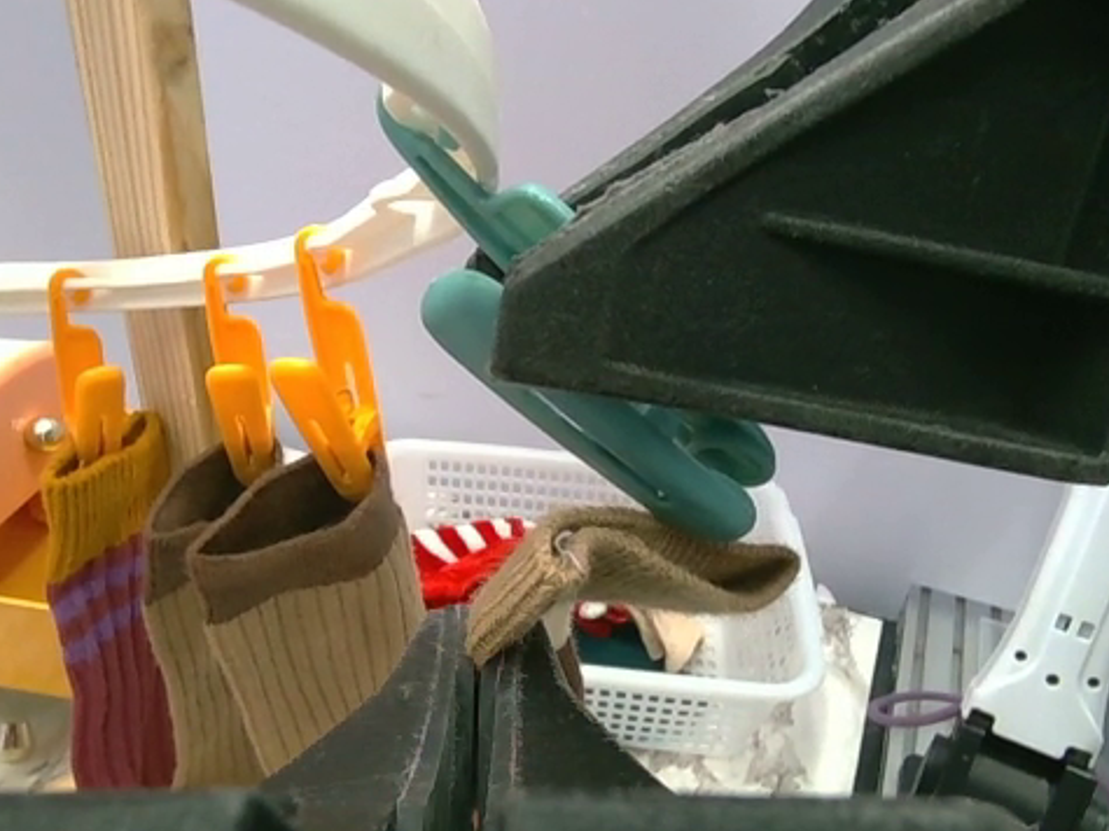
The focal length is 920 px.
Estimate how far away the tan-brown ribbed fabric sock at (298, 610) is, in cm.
19.9
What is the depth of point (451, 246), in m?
0.810
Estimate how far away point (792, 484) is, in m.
0.807
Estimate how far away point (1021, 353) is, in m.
0.116
